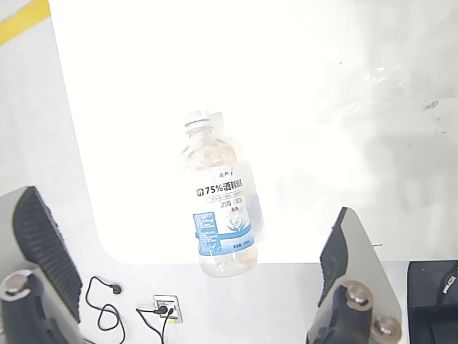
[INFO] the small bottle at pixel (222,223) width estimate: 2.3 inches
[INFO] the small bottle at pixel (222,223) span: 7.0 inches
